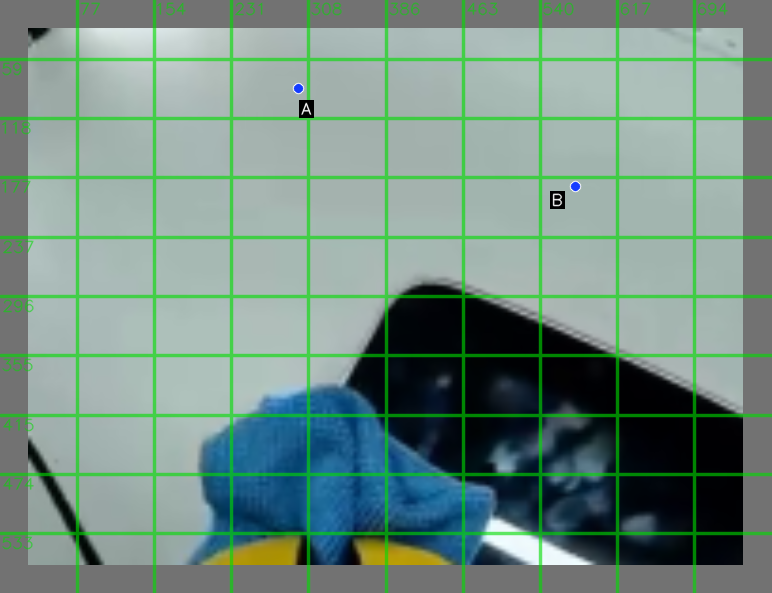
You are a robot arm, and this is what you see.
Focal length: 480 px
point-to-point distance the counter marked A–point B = 6.4 inches
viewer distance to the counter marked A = 10.3 inches
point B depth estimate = 8.1 inches
